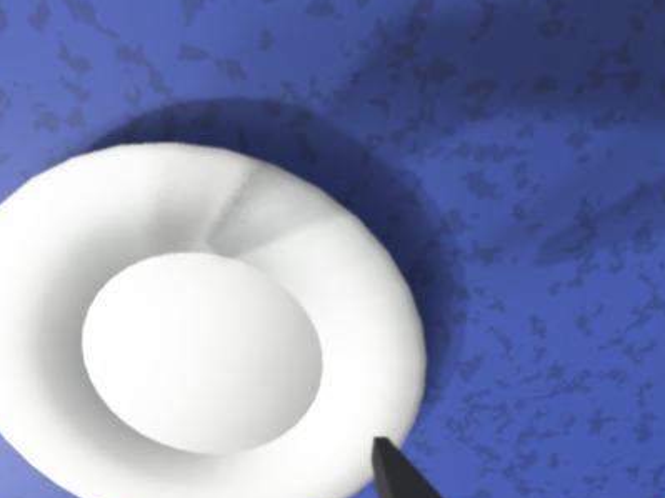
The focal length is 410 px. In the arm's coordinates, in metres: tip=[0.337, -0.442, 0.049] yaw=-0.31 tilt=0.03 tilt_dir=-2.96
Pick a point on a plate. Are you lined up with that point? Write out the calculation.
Plate: at (190, 337)
Where the gripper would land: (218, 343)
Gap right in the image ≈ -0.010 m
Gap up in the image ≈ 0.003 m
Image right, in the arm's axes = (cos(yaw), sin(yaw)) = (cos(-0.31), sin(-0.31)) = (0.952, -0.305)
Image up, in the arm's axes = (-sin(yaw), cos(yaw)) = (0.305, 0.952)
Move = gap right · image right + gap up · image up = -0.010 · (0.952, -0.305) + 0.003 · (0.305, 0.952) = (-0.009, 0.006) m
New position = tip + move = (0.337, -0.442) + (-0.009, 0.006) = (0.328, -0.436) m
Length of the move = √((-0.009)² + 0.006²) = 0.011 m
Lined up (within 0.02 m)? 0.011 < 0.02, so yes
